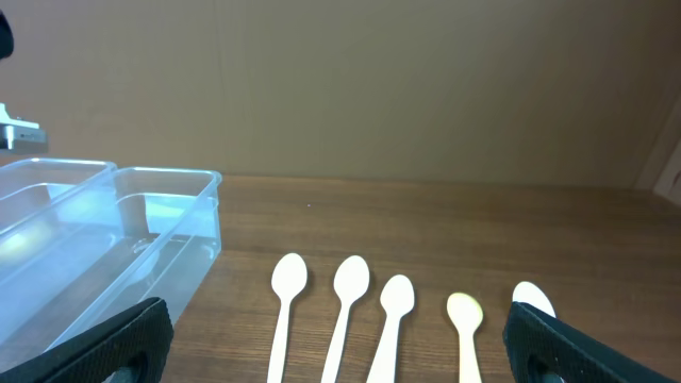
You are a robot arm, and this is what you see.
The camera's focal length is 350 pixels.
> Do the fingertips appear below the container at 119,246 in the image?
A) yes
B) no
A
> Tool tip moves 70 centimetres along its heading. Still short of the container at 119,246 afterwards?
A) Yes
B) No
B
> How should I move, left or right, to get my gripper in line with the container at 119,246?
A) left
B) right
A
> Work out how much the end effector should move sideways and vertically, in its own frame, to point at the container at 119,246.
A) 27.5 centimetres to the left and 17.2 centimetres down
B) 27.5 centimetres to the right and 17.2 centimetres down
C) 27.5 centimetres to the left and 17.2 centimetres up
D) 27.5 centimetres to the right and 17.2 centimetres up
A
